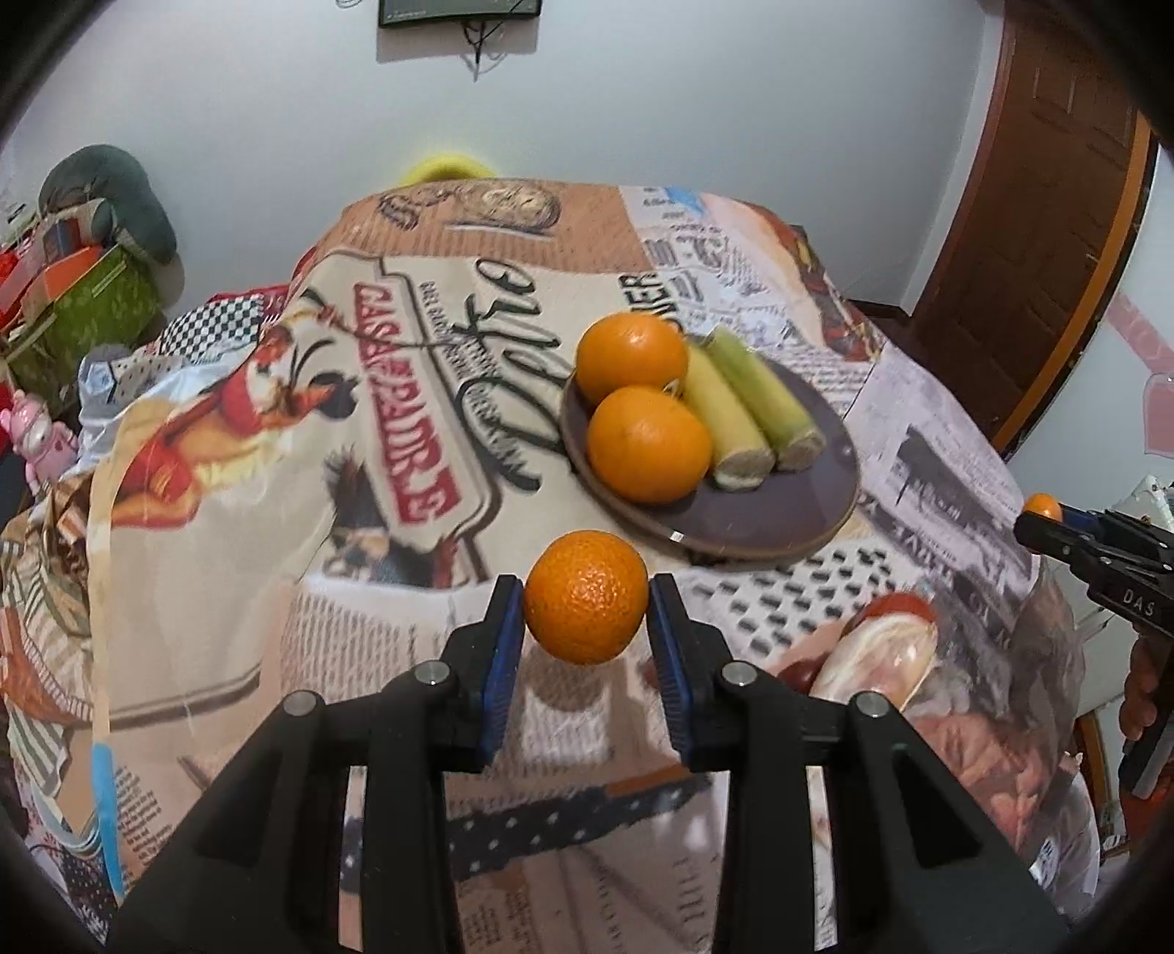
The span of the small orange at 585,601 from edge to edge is 3.1 cm.
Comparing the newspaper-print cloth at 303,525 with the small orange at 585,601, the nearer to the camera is the small orange.
